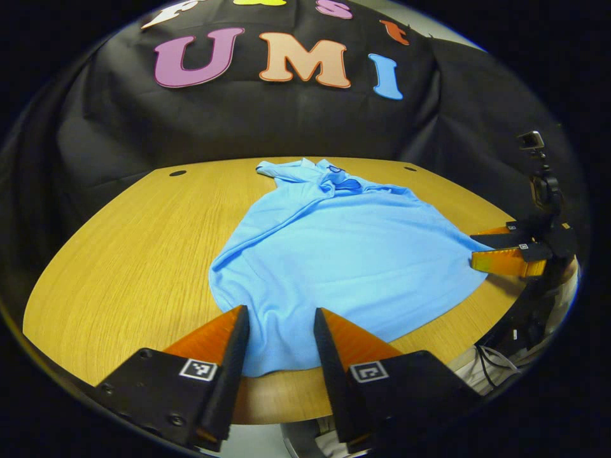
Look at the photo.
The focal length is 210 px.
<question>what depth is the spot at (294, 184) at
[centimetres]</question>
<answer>37.0</answer>
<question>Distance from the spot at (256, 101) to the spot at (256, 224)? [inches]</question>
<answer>21.9</answer>
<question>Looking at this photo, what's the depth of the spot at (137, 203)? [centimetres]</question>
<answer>31.9</answer>
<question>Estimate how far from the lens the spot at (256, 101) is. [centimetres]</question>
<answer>53.9</answer>
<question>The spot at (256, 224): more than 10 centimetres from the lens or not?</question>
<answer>Yes.</answer>
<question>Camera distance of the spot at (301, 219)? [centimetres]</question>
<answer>28.8</answer>
